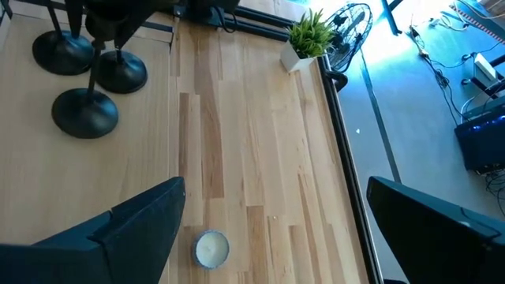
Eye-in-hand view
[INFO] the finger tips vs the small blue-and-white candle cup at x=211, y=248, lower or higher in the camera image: higher
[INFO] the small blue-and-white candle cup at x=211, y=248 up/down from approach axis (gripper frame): 27.0 centimeters down
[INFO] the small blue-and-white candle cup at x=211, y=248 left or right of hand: left
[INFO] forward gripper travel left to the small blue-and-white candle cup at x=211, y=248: 25.0 centimeters
